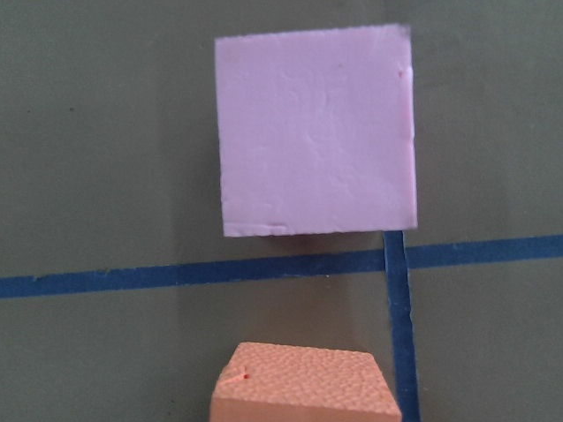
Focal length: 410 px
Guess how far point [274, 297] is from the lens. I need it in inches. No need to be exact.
It's about 7 inches away.
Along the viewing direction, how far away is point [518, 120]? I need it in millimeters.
Around 183 millimeters.
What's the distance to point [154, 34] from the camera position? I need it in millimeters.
Point [154, 34] sits about 192 millimeters away.
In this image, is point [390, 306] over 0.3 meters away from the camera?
no
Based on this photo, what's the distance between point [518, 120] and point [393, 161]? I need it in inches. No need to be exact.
My estimate is 4 inches.
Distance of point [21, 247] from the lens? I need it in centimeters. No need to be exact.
Somewhere near 19 centimeters.
